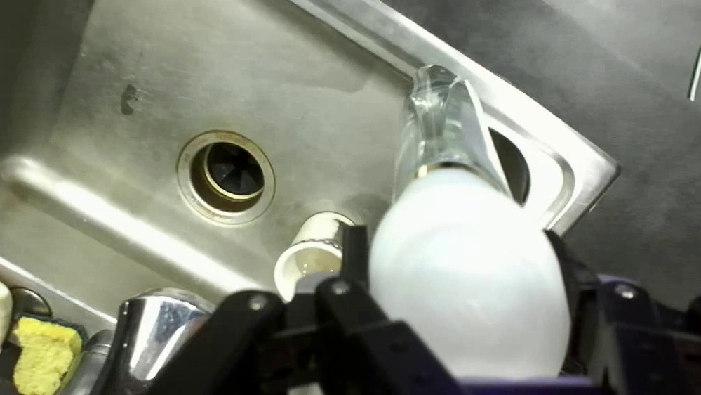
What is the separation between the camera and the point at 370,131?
539 mm

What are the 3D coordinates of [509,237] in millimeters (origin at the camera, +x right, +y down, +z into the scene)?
(41, 10, 131)

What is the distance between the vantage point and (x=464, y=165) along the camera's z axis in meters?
0.16

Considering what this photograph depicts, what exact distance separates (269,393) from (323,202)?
1.542ft

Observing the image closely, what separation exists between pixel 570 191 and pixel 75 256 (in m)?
0.51

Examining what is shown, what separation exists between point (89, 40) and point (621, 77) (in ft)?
1.65

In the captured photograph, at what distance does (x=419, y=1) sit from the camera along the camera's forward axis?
361mm

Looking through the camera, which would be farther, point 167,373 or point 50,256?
point 50,256

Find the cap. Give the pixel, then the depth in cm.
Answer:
[471,275], 12.9 cm

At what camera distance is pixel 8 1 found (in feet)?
1.51

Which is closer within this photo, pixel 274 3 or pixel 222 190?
pixel 274 3

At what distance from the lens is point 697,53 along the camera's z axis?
113.6 cm

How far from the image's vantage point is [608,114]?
37.3 cm

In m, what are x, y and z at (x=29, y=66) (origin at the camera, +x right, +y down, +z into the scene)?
(-0.328, -0.134, 0.534)

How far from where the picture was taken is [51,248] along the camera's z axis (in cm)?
56.0

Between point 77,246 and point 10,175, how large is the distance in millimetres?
110

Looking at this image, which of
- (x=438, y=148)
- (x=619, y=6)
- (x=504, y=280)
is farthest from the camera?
(x=619, y=6)

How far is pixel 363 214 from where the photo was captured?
0.58 meters
